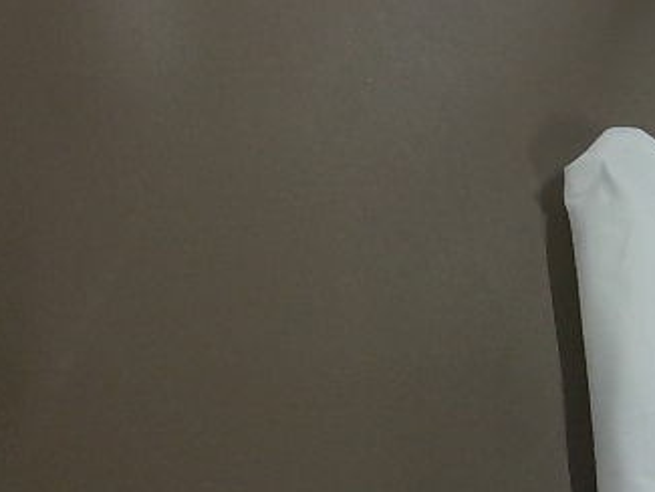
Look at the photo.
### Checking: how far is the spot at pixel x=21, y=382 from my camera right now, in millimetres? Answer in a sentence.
In camera coordinates, the spot at pixel x=21, y=382 has a depth of 301 mm.

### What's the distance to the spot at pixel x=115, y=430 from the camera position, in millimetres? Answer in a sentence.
Measured from the camera, the spot at pixel x=115, y=430 is 305 mm away.

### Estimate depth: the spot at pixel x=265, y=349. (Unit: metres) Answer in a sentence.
From the viewpoint of this photo, the spot at pixel x=265, y=349 is 0.330 m away.

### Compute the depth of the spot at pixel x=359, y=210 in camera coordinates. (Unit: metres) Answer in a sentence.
Looking through the camera, the spot at pixel x=359, y=210 is about 0.362 m away.

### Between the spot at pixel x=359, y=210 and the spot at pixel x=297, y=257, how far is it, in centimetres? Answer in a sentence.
The actual distance between the spot at pixel x=297, y=257 and the spot at pixel x=359, y=210 is close to 3.3 cm.

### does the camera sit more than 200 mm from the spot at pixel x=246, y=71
Yes

